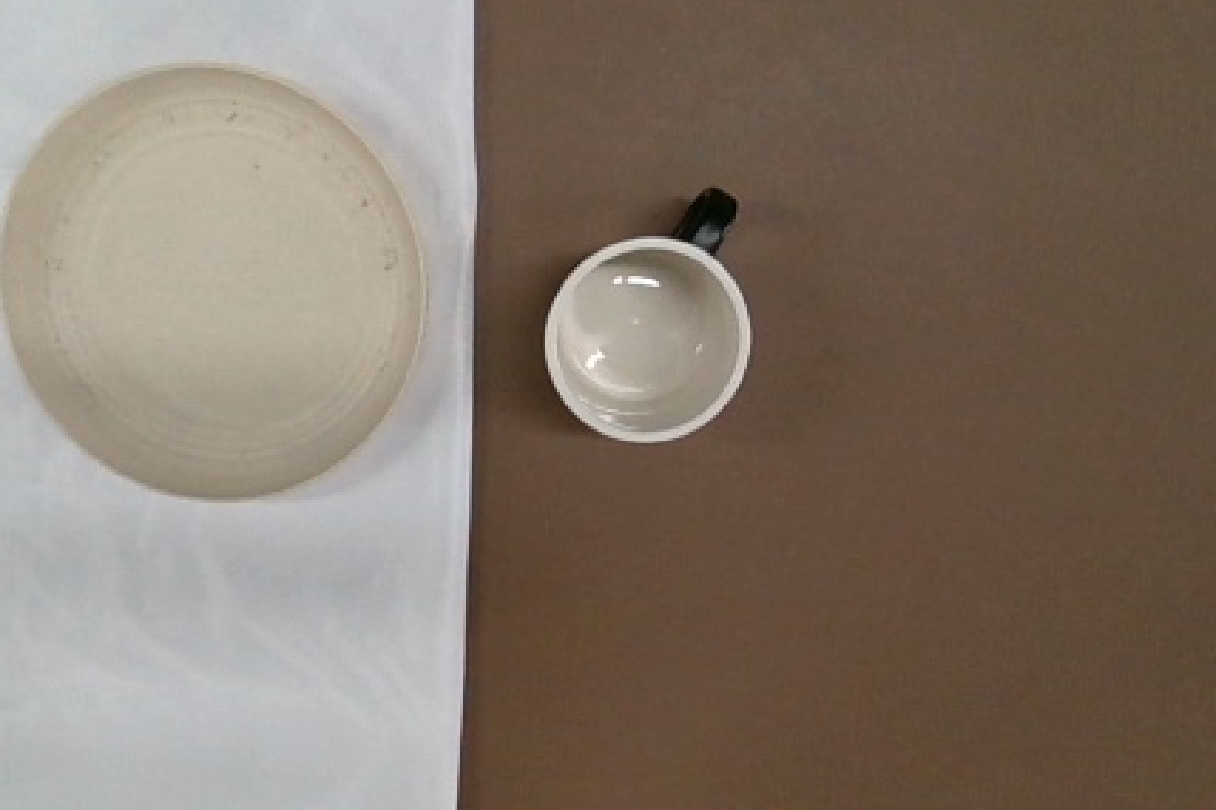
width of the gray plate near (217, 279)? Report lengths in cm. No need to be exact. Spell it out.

twenty-three centimetres

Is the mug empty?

Yes, it is empty.

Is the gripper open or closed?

No gripper is visible in the photo, so its state cannot be determined.

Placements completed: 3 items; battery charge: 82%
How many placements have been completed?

3 items

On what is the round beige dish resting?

The round beige dish is resting on a white cloth.

